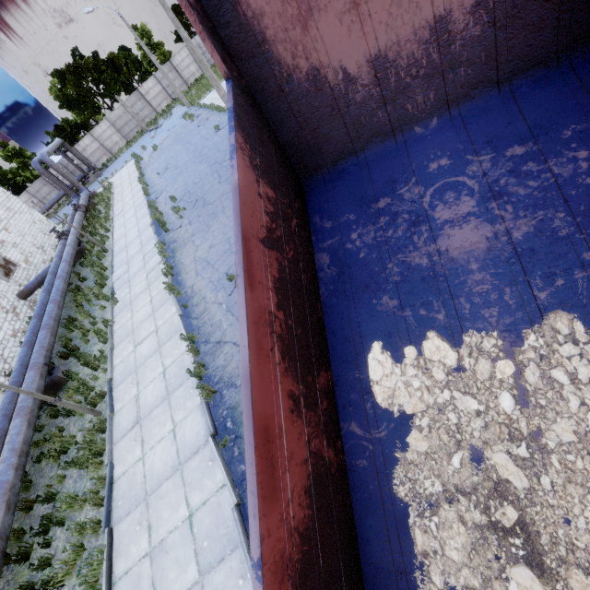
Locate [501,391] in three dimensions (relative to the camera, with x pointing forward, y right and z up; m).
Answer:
(2.27, 1.59, -0.74)

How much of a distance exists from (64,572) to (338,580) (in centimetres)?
750

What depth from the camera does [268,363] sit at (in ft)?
6.71

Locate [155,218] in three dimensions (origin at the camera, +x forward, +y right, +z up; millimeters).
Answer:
(16562, -7841, 4322)

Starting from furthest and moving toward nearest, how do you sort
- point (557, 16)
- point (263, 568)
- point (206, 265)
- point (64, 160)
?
point (64, 160) → point (206, 265) → point (557, 16) → point (263, 568)

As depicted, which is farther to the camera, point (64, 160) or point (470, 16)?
point (64, 160)

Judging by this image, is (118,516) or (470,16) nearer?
(470,16)

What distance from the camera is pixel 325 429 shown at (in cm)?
255

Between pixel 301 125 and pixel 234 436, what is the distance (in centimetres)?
577

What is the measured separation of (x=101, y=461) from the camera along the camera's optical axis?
764 centimetres

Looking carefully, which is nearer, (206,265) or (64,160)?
(206,265)

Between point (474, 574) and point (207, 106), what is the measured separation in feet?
107

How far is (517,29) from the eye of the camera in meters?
2.51

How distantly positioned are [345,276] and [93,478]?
8046 millimetres

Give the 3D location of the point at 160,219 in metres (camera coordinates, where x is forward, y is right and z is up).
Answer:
(15.14, -6.88, 3.86)

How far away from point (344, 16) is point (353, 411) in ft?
11.6

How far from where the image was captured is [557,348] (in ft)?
7.13

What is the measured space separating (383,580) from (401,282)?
2.49m

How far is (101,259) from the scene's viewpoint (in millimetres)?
17531

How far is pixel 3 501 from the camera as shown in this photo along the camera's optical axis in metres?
7.05

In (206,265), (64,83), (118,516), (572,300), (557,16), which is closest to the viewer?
(572,300)

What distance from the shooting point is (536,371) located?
2.20m

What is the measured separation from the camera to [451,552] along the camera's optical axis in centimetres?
219
